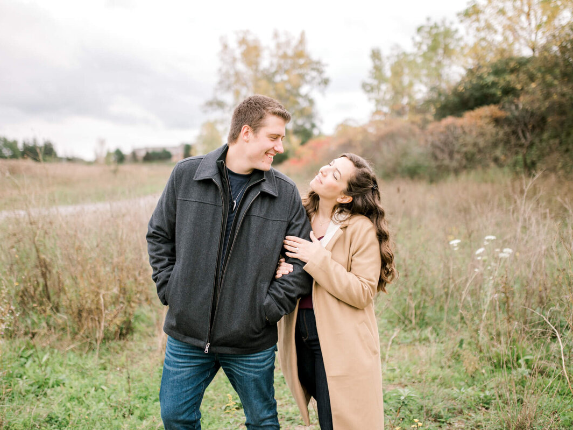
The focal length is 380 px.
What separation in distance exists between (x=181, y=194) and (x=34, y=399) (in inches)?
95.9

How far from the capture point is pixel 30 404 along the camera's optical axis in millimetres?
3073

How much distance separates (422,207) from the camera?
340 inches

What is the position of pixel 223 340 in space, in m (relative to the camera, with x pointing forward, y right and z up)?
(2.03, -0.34, -0.66)

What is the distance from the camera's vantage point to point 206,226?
2092mm

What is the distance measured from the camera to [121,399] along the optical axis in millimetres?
3213

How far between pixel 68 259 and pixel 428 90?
2068 centimetres

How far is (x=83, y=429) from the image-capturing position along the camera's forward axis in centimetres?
287

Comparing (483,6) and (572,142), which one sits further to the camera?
(483,6)

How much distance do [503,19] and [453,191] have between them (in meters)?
7.27

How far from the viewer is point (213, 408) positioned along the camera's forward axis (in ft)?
10.8

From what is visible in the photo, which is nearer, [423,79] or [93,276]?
[93,276]

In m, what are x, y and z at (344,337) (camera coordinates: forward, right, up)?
(2.03, 0.31, -0.64)

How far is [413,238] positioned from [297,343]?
453cm

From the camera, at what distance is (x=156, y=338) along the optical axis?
14.2 ft

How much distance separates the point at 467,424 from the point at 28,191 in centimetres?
514

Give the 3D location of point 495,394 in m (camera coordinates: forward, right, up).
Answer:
(3.16, 1.69, -1.46)

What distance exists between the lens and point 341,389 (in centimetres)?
201

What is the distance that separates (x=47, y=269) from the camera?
4.38 meters

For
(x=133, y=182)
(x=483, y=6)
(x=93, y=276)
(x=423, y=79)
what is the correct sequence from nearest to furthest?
1. (x=93, y=276)
2. (x=133, y=182)
3. (x=483, y=6)
4. (x=423, y=79)

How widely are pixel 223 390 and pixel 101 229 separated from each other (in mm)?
2707

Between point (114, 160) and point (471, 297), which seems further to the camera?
point (114, 160)

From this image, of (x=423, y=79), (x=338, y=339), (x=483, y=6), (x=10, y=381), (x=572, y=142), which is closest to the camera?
(x=338, y=339)
